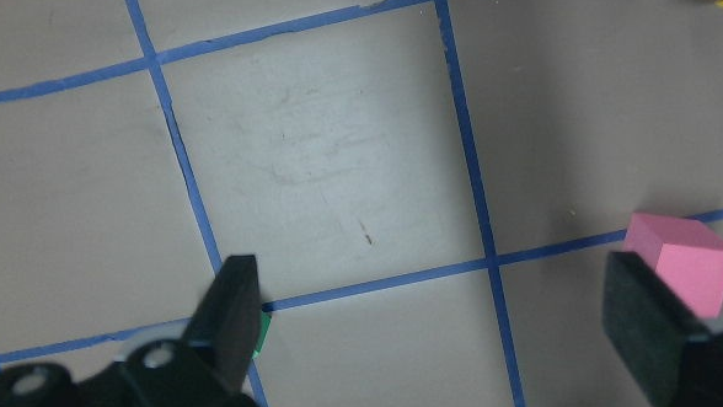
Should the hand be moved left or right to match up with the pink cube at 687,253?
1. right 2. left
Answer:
1.
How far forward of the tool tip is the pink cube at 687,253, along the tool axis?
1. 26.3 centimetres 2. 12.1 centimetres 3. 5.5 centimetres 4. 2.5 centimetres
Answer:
1.
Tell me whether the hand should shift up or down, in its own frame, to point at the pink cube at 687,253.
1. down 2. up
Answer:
1.
